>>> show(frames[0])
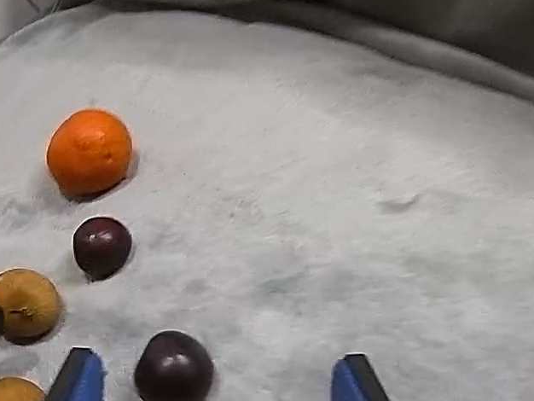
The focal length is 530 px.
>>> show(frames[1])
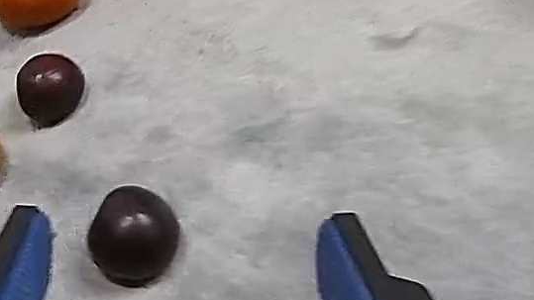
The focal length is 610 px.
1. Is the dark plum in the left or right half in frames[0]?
left
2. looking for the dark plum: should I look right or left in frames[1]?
left
